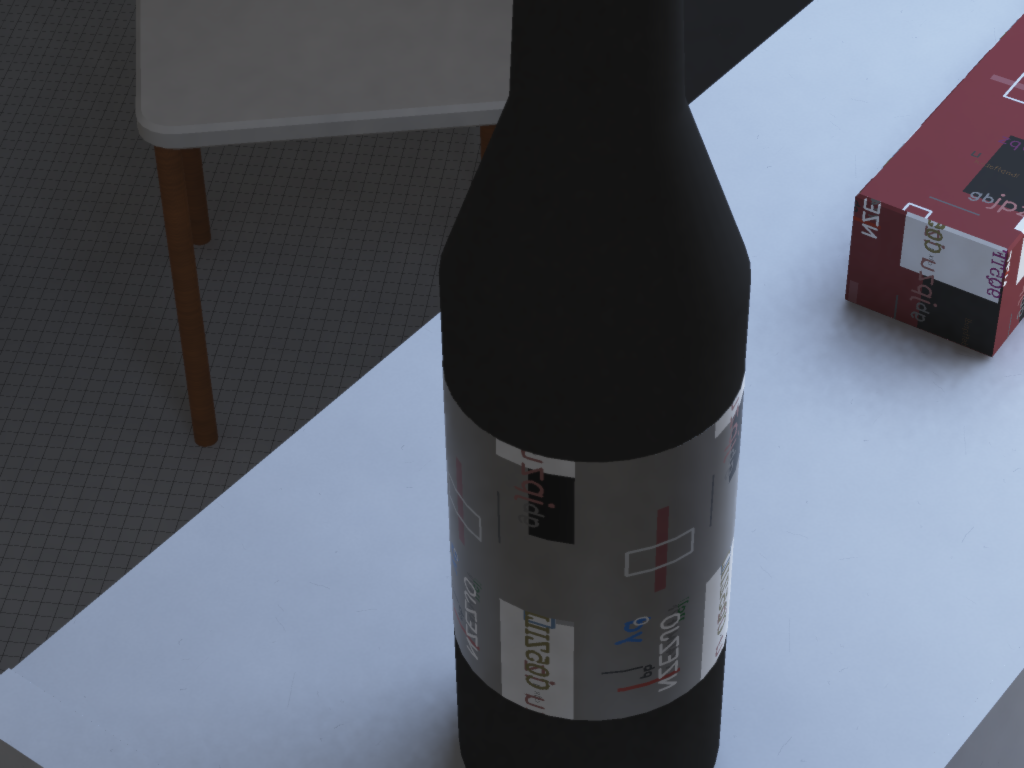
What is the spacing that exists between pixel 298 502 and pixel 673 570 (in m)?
0.157

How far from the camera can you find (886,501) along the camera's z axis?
2.016ft

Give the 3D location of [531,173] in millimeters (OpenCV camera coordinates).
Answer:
(3, -38, 435)

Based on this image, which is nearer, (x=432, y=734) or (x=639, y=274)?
(x=639, y=274)

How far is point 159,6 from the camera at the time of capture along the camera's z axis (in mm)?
2710

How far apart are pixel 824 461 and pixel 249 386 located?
2334mm

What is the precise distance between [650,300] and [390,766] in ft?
0.526

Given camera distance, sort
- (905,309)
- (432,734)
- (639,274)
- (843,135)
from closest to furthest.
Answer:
1. (639,274)
2. (432,734)
3. (905,309)
4. (843,135)

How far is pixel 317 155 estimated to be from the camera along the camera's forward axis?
128.70 inches

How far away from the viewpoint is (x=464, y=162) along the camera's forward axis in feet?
10.672

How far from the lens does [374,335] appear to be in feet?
9.816

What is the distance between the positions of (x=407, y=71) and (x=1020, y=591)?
2.069m

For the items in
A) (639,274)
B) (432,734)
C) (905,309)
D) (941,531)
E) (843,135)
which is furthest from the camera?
(843,135)

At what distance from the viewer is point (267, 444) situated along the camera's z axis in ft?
9.347

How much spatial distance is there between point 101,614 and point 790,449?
7.10 inches

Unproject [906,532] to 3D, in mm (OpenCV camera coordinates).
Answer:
(98, 37, 606)

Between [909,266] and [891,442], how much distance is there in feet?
0.170

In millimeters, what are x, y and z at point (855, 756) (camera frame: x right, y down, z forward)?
(78, 85, 553)

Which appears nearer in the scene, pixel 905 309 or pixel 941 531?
pixel 941 531

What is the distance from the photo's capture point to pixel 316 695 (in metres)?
0.569

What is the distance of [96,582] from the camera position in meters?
2.687

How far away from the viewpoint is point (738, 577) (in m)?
0.595

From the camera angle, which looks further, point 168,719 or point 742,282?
point 168,719
